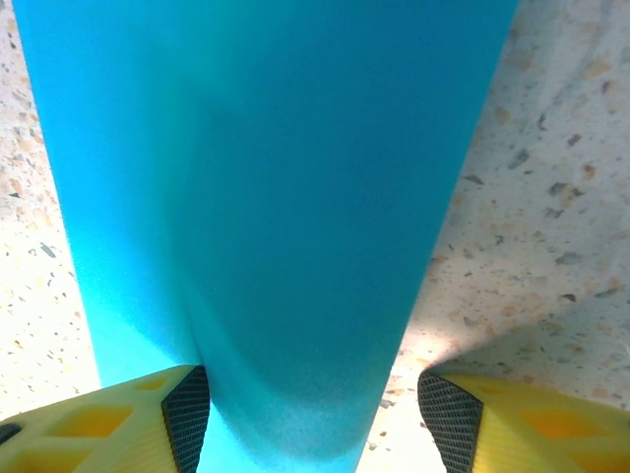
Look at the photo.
Of point x=229, y=456 and point x=225, y=362, which has the smaller depth?
Options: point x=225, y=362 | point x=229, y=456
Answer: point x=225, y=362
What's the depth of point x=224, y=279 in this frame?
Options: 8.9 cm | 17.1 cm
Answer: 8.9 cm
Depth to point x=426, y=339, please.
Options: 5.4 cm | 12.8 cm | 3.5 cm | 8.3 cm
Answer: 8.3 cm
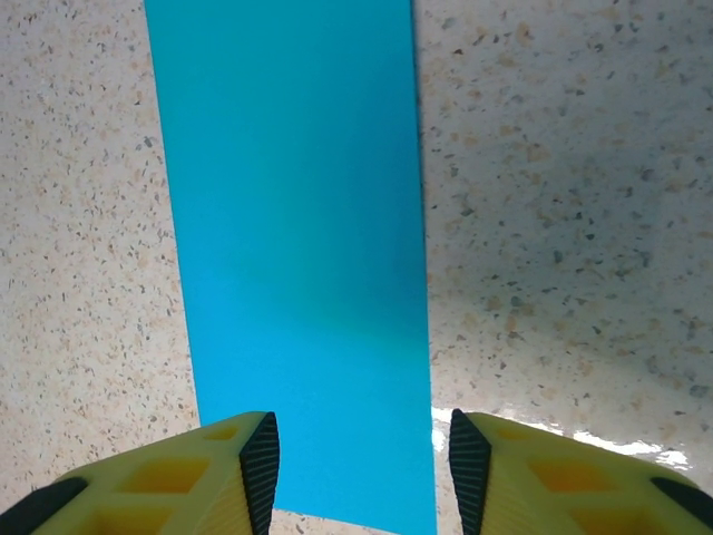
Of point x=411, y=265 and point x=478, y=429, which has the smaller depth?
Options: point x=478, y=429 | point x=411, y=265
Answer: point x=478, y=429
What's the depth of point x=536, y=212 in this frame?
Options: 11.3 cm | 3.0 cm | 4.7 cm | 7.3 cm
Answer: 11.3 cm
Depth to point x=471, y=514, please.
Options: 1.8 cm | 17.1 cm | 8.0 cm | 3.8 cm
Answer: 8.0 cm
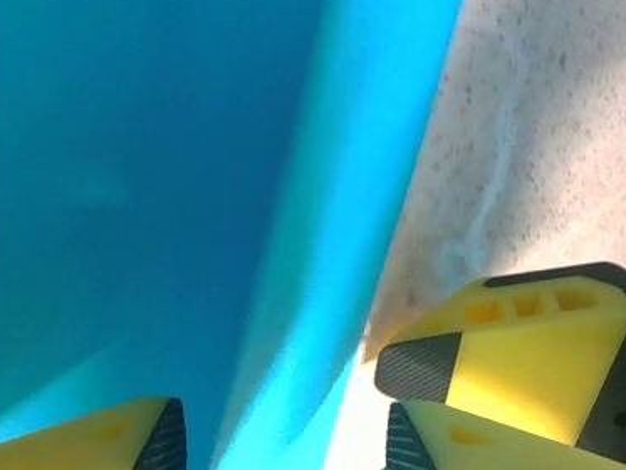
Of point x=423, y=86 and point x=588, y=73, which has the smaller depth?
Options: point x=423, y=86 | point x=588, y=73
Answer: point x=423, y=86
What's the depth of point x=531, y=163 in this frame?
Options: 44.0 cm | 21.5 cm
Answer: 21.5 cm
Depth to point x=286, y=52, please.
Options: 10.7 cm | 16.2 cm | 7.0 cm | 4.6 cm
Answer: 10.7 cm
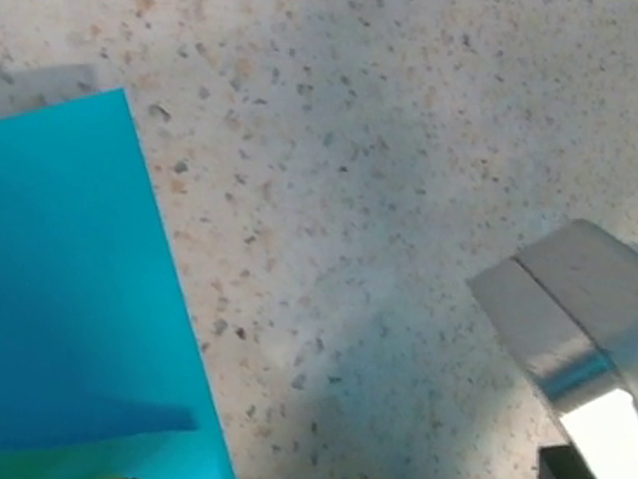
Of point x=434, y=368 and point x=293, y=73, which has the smaller depth?
Options: point x=434, y=368 | point x=293, y=73
Answer: point x=293, y=73
What's the depth of point x=68, y=386 in this frame?
Options: 17.8 cm | 5.9 cm | 10.3 cm
Answer: 10.3 cm
Depth to point x=406, y=264, please.
Options: 11.3 cm | 7.1 cm | 17.8 cm | 4.5 cm
Answer: 17.8 cm
